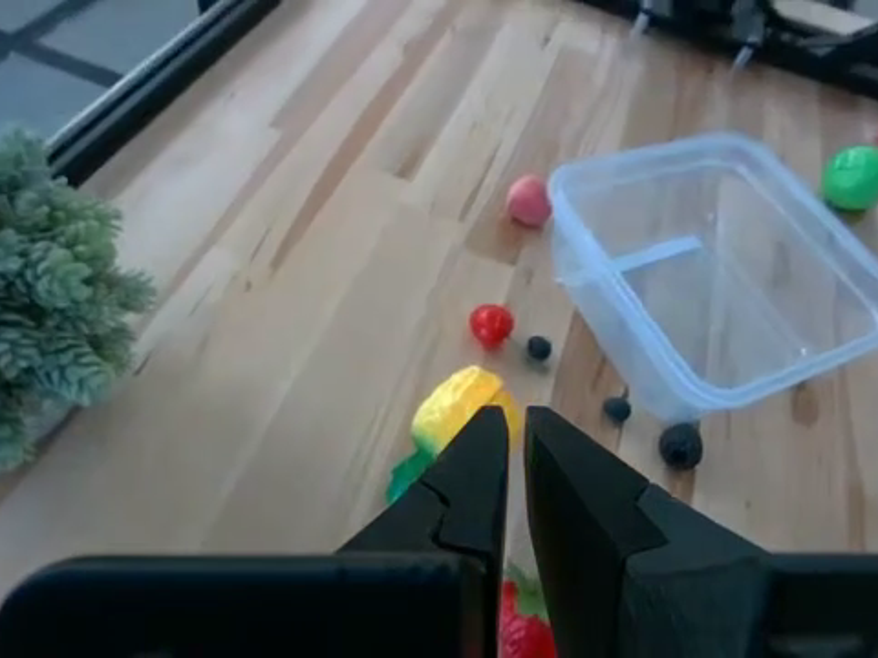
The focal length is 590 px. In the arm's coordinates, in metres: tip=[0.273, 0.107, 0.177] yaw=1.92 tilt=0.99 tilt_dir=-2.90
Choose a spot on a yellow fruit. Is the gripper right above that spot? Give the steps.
Yellow fruit: pixel (458, 403)
Going straight down, the gripper lands at: (430, 629)
Error right in the image ≈ 0.005 m
Error up in the image ≈ 0.091 m
Image right, in the arm's axes = (cos(yaw), sin(yaw)) = (cos(1.92), sin(1.92)) = (-0.342, 0.940)
Image up, in the arm's axes = (-sin(yaw), cos(yaw)) = (-0.940, -0.342)
Move = error right · image right + error up · image up = 0.005 · (-0.342, 0.940) + 0.091 · (-0.940, -0.342) = (-0.087, -0.026) m
New position = tip + move = (0.273, 0.107) + (-0.087, -0.026) = (0.186, 0.081) m
Length of the move = √((-0.087)² + (-0.026)²) = 0.091 m
Lined up (within 0.02 m)? 0.091 ≥ 0.02, so no
